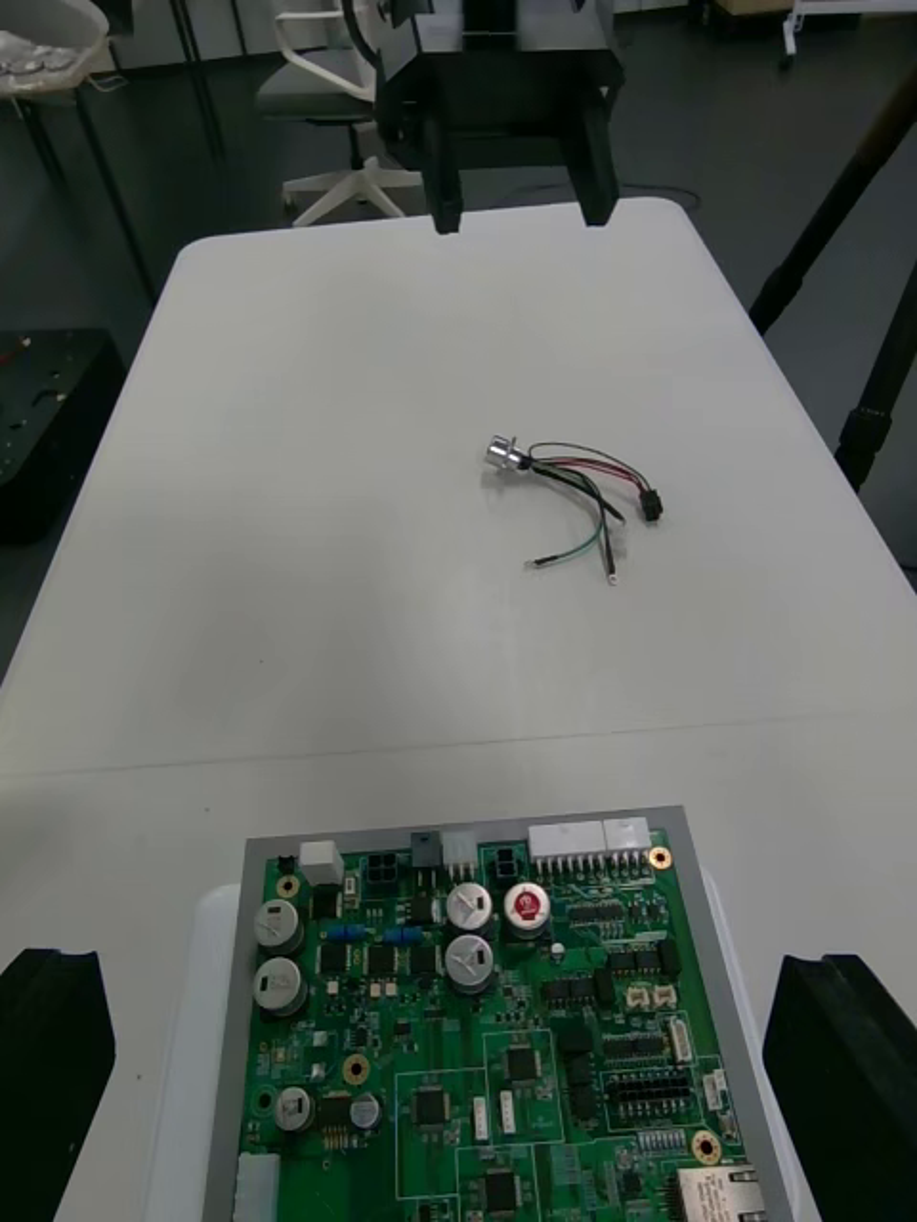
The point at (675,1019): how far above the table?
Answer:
14.7 cm.
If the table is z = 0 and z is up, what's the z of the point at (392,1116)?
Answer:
14.2 cm.
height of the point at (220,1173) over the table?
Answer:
14.8 cm.
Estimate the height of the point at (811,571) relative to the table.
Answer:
0.0 cm.
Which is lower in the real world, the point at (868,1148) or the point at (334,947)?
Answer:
The point at (334,947).
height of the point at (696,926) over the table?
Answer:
14.5 cm.
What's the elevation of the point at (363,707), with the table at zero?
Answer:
0.0 cm.
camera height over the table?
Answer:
45.6 cm.
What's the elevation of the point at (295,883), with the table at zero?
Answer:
14.7 cm.
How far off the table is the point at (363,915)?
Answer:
14.6 cm.
